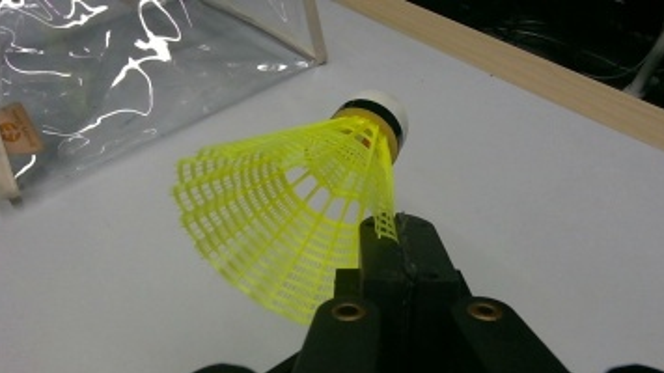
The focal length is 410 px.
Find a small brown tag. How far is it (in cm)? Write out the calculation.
Position in the image: (17, 129)
Opposite edges: (8, 107), (27, 154)
Span in pixels = sqrt((27 - 8)**2 + (154 - 107)**2) = 51 px
Actual span ~ 3.1 cm
Depth = focal length * actual span / span in pixels = 410 * 3.1 / 51 = 24.9 cm
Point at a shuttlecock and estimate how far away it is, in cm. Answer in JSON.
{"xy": [286, 215], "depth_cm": 15.0}
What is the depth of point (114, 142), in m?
0.28
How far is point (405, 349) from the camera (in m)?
0.08
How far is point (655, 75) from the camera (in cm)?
147.8
